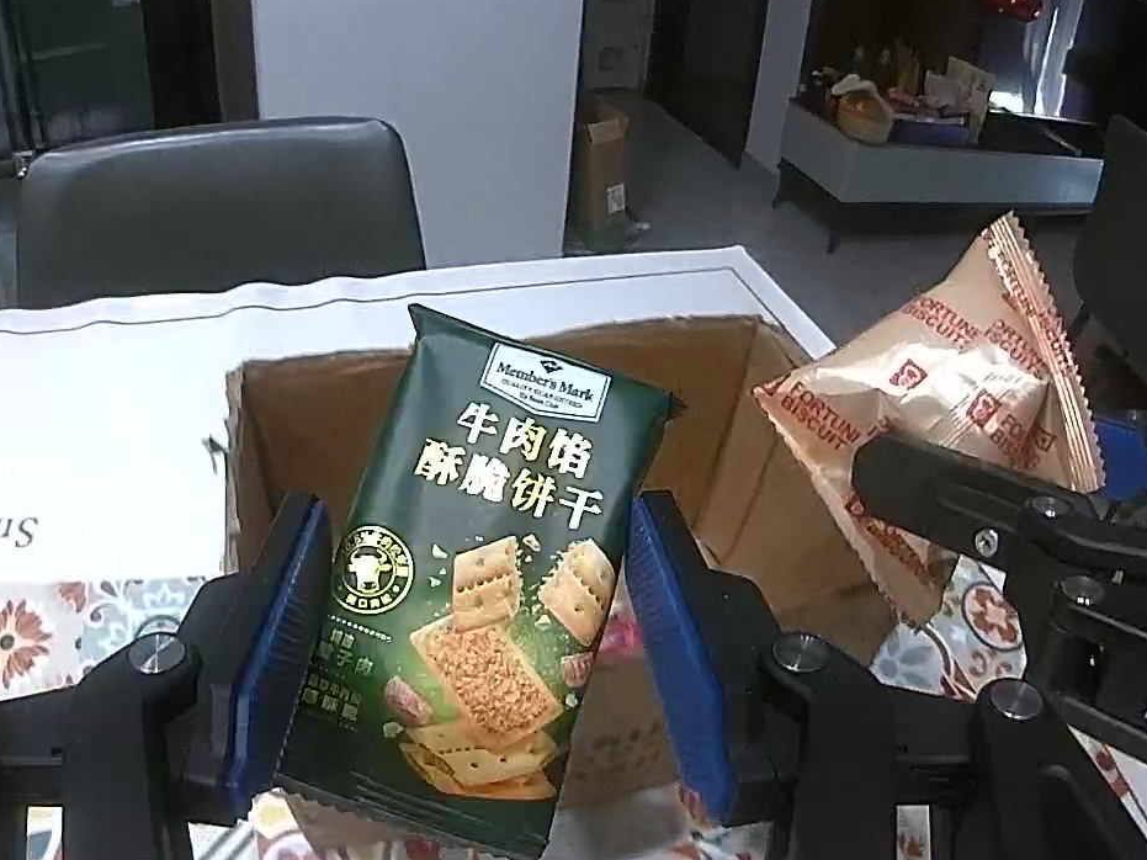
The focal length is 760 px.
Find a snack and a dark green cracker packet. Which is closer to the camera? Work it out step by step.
Snack: pixel (967, 367), depth ≈ 14.9 cm
Dark green cracker packet: pixel (482, 546), depth ≈ 11.5 cm
Depths: 11.5 < 14.9
Answer: dark green cracker packet
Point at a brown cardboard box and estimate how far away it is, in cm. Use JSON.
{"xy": [303, 418], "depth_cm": 29.9}
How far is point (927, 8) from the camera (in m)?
2.152
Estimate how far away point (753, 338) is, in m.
0.326
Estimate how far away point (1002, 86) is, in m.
2.409
